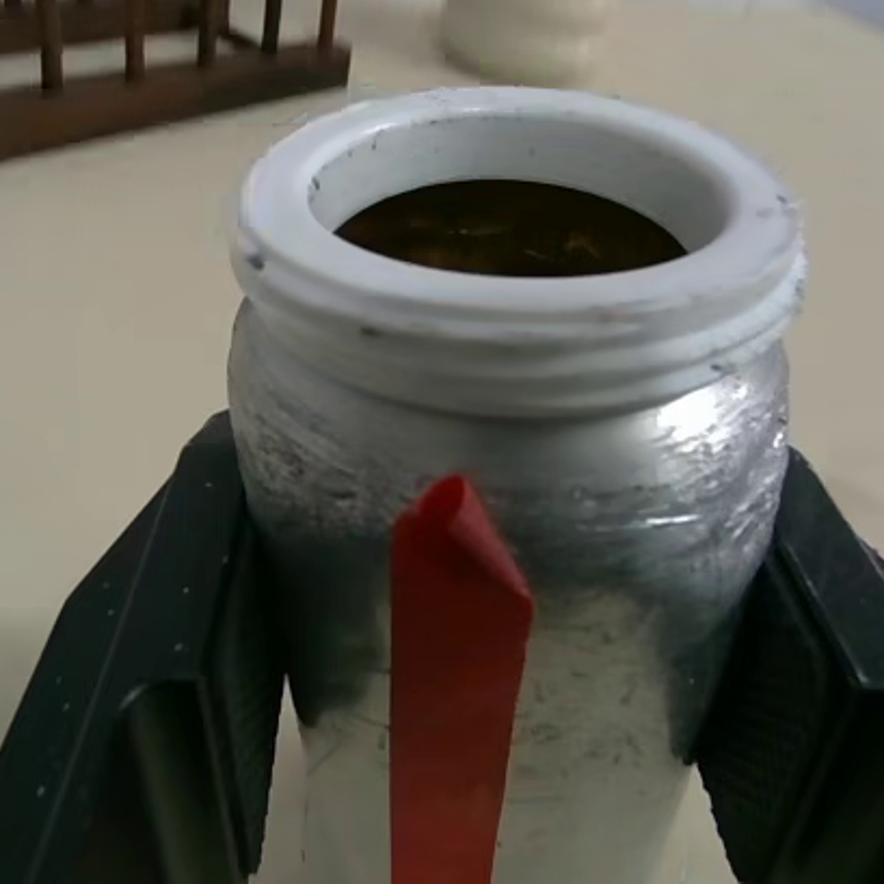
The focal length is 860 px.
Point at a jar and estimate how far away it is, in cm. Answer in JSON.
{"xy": [610, 403], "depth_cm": 5.5}
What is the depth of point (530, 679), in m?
0.06
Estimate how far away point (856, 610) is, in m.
0.06
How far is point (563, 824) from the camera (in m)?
0.07
